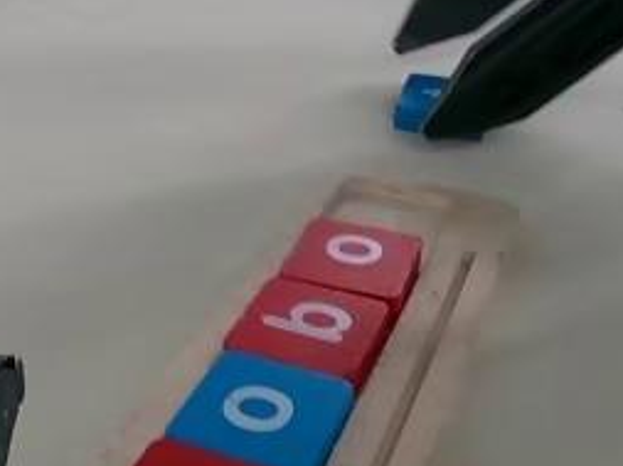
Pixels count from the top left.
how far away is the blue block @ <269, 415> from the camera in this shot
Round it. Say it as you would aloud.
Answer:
Eight inches
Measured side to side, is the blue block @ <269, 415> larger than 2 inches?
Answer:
Nope
